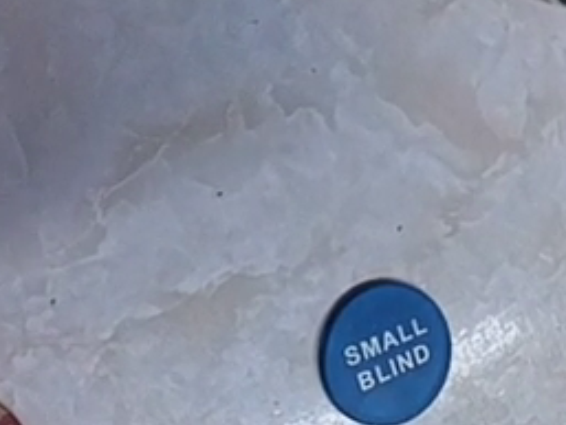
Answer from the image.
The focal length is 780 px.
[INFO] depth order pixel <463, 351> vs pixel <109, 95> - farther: Pixel <463, 351>
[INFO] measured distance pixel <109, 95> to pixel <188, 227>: 5 cm
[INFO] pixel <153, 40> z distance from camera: 23 cm
